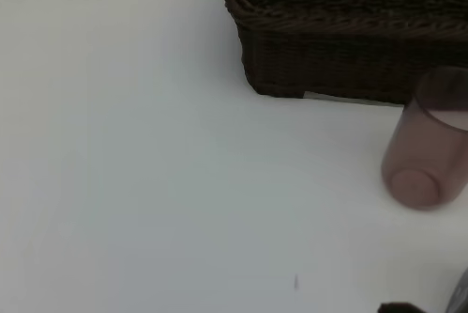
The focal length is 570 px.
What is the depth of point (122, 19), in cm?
60.5
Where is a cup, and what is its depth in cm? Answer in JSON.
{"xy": [428, 158], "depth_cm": 41.3}
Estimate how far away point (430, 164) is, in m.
0.417
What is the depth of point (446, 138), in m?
0.393
